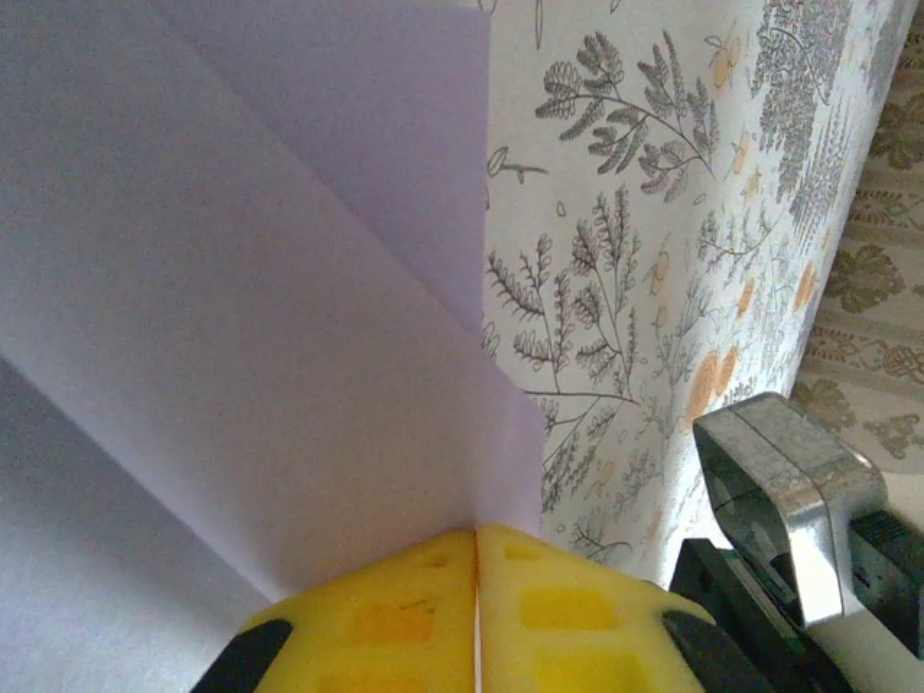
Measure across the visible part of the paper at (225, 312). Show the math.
Actual span ≈ 4.0 cm
Edge pixels: (97, 439), (338, 201)
Apparent span = √((338 − 97)² + (439 − 201)²) = 339 px
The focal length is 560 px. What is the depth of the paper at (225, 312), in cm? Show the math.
Depth = focal length × actual span / apparent span = 560 × 4.0 / 339 = 6.6 cm
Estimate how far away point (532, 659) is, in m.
0.056
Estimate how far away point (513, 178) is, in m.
0.102
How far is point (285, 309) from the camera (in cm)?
7.3
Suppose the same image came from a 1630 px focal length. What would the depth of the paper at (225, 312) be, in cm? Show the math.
Depth = focal length × actual span / apparent span = 1630 × 4.0 / 339 = 19.2 cm
